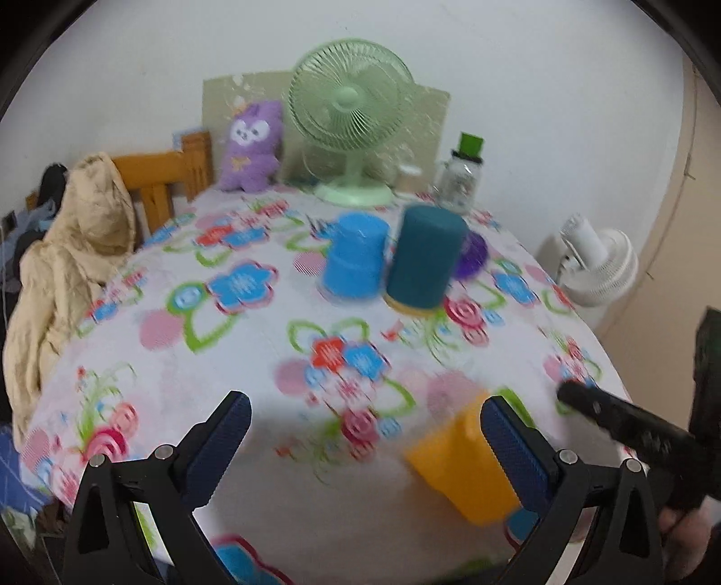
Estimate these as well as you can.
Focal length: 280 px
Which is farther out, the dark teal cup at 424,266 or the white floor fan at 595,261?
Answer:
the white floor fan
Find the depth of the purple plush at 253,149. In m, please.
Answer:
0.48 m
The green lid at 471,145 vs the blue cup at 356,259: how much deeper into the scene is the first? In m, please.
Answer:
0.21 m
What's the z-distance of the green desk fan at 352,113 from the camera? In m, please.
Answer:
0.36 m
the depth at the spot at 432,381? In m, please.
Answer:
0.24 m
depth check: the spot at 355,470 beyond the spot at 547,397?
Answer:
no
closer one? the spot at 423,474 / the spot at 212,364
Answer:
the spot at 423,474
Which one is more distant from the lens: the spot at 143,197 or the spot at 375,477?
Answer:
the spot at 143,197
